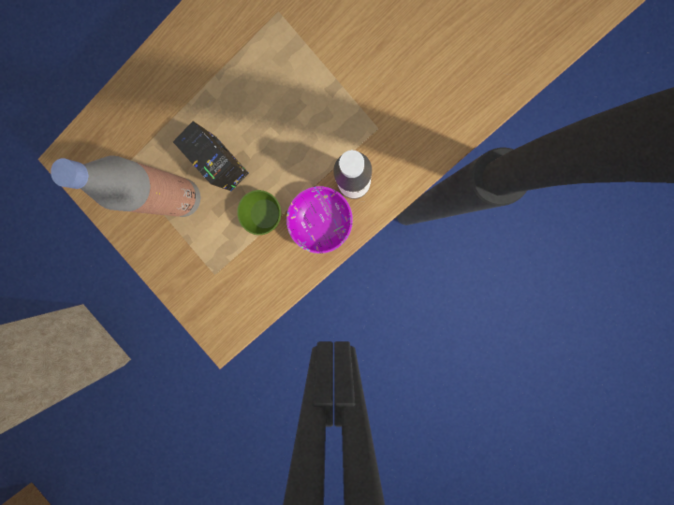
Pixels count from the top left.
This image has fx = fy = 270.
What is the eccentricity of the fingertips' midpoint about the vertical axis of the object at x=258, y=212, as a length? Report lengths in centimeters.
18
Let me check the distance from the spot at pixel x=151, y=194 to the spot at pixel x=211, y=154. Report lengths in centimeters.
10
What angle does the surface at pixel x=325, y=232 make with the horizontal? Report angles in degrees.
0
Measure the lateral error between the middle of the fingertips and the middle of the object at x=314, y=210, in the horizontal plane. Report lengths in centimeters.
9
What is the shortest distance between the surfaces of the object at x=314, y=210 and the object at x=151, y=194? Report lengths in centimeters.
17
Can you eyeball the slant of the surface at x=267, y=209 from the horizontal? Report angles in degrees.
0
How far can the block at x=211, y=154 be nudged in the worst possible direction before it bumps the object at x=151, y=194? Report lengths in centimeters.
4
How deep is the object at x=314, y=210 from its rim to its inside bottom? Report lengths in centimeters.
3
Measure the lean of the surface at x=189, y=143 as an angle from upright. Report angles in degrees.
90
